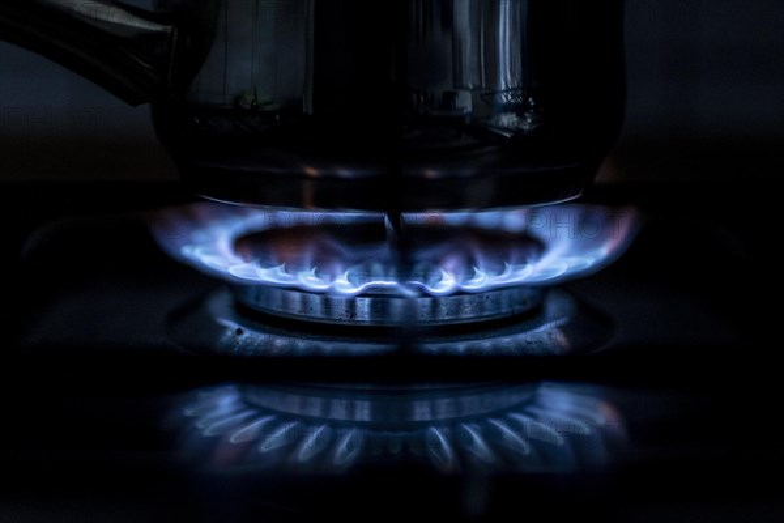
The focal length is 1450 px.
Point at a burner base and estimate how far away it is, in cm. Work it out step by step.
Position in the image: (353, 340)
Edge pixels: (169, 332), (608, 332)
Apparent size = 608 - 169 = 439 px
Real size ≈ 12.3 cm
Depth = focal length · real size / apparent size = 1450 · 12.3 / 439 = 40.6 cm
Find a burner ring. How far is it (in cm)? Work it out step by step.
Position in the image: (388, 306)
Edge pixels: (237, 298), (537, 306)
Apparent size = √((537 - 237)² + (306 - 298)²) = 300 px
Real size ≈ 8.5 cm
Depth = focal length · real size / apparent size = 1450 · 8.5 / 300 = 41.1 cm
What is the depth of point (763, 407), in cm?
35.6
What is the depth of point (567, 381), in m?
0.37
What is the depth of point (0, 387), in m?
0.37
